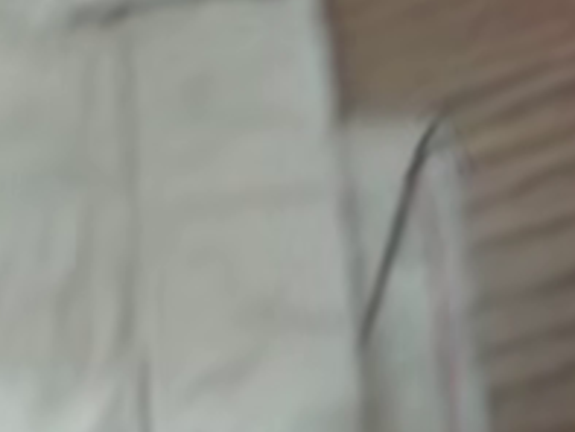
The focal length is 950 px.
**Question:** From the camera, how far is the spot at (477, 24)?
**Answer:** about 221 mm

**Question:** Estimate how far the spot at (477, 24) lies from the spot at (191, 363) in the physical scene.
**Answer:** about 94 mm

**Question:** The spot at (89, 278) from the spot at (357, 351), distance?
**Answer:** about 62 mm

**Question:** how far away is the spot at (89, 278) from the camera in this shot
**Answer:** about 215 mm

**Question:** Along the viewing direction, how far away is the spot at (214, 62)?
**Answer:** about 225 mm

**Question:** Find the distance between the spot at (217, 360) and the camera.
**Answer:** about 207 mm

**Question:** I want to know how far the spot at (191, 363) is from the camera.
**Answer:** about 208 mm

